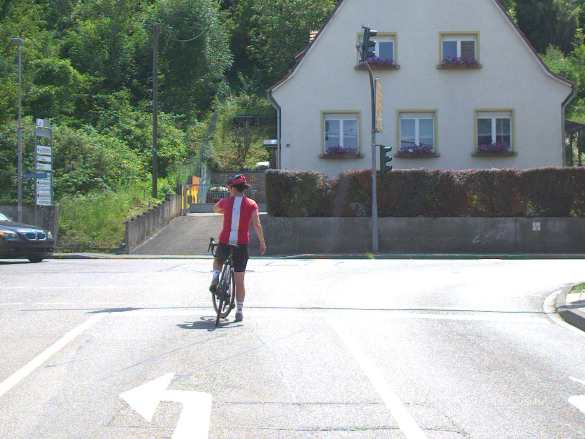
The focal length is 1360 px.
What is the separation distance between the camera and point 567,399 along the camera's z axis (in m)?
10.0

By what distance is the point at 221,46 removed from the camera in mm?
65231

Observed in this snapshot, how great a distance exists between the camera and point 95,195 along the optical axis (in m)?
43.5

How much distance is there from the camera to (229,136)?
6518 centimetres

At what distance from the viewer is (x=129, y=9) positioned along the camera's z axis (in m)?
64.6

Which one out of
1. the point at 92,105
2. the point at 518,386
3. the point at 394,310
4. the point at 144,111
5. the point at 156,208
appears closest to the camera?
the point at 518,386

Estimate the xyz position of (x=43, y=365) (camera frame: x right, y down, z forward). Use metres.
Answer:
(-2.09, 1.22, 11.37)

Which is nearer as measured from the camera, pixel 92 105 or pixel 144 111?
pixel 144 111

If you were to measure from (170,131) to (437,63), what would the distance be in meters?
17.2

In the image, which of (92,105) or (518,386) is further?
(92,105)

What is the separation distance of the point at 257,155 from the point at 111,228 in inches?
867

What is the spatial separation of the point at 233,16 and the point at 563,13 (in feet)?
59.2

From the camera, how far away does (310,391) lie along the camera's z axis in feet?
33.6

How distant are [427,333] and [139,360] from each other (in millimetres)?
3876

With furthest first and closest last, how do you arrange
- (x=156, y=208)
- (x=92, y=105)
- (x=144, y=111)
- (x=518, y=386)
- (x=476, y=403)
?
(x=92, y=105) → (x=144, y=111) → (x=156, y=208) → (x=518, y=386) → (x=476, y=403)

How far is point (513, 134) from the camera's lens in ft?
166

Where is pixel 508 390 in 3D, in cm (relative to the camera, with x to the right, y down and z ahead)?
(165, 130, 1039)

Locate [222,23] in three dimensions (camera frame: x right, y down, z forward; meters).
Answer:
(-3.41, -9.50, 66.22)

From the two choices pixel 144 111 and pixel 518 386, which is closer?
pixel 518 386

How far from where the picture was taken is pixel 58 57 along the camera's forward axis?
56.3 m

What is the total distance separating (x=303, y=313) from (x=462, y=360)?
176 inches

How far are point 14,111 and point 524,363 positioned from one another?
36.9 meters

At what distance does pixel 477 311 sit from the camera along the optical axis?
671 inches
